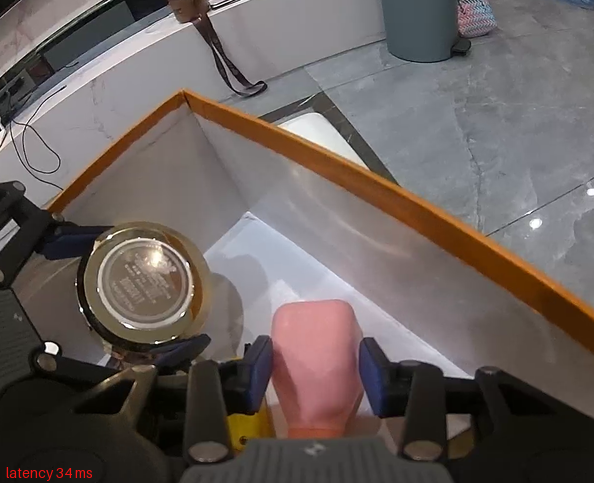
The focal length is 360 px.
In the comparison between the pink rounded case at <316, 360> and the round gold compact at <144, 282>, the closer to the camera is the pink rounded case.
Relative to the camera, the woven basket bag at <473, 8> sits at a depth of 984 millimeters.
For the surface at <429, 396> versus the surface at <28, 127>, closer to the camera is the surface at <429, 396>.
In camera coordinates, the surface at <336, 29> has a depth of 1082 millimeters.
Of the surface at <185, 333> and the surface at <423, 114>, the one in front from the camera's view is the surface at <185, 333>.
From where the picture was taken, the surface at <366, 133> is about 909 millimeters away.
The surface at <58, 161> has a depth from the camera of 1088 millimeters.
